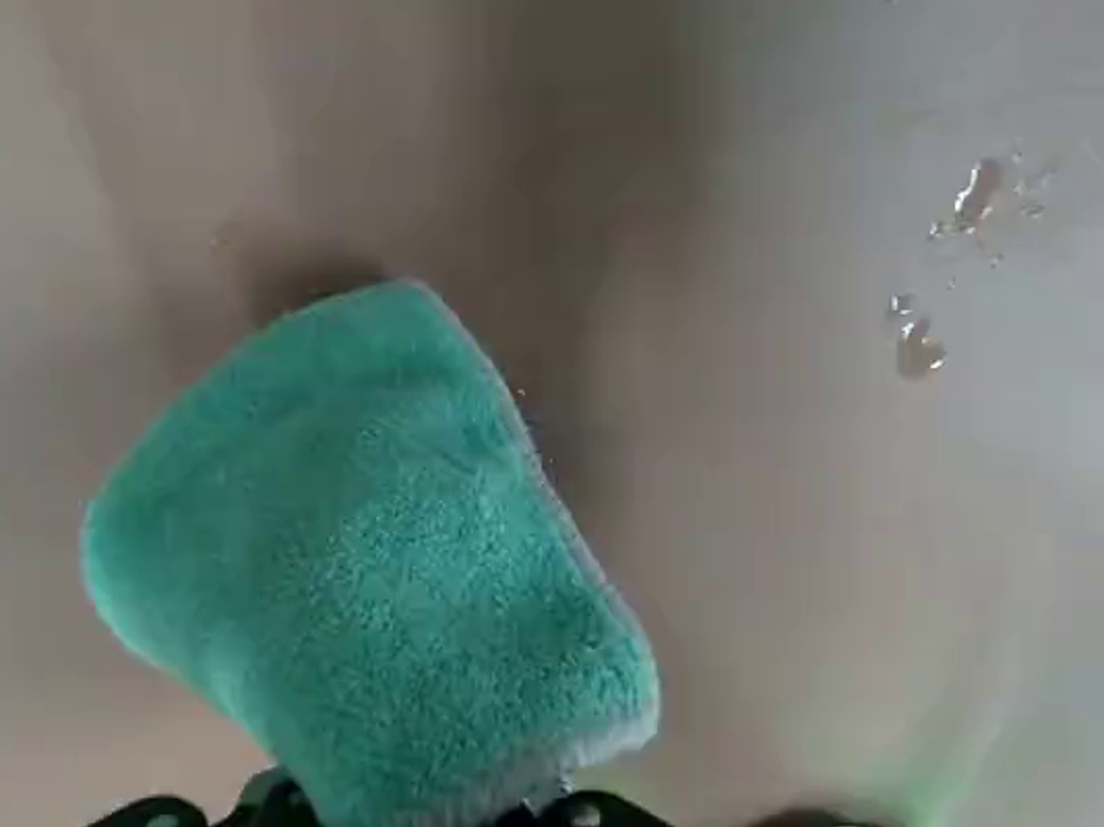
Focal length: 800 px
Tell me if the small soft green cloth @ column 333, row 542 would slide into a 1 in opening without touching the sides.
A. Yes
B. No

B

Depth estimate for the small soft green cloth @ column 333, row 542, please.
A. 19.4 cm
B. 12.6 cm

B

